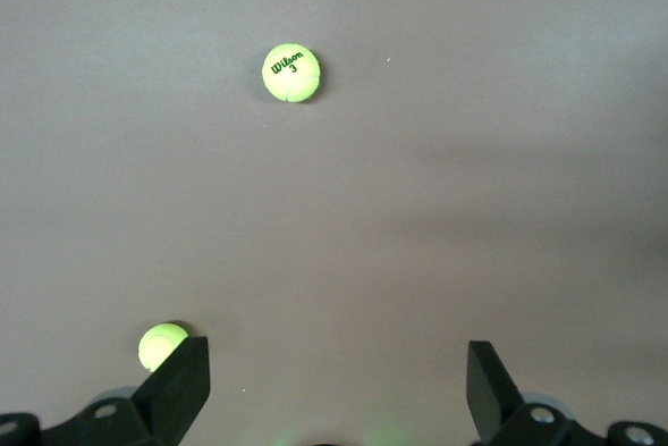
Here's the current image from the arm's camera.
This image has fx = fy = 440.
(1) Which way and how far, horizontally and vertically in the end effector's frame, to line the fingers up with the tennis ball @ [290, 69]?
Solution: 78 mm left; 180 mm up
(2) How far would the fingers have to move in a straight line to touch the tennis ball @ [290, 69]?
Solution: 409 mm
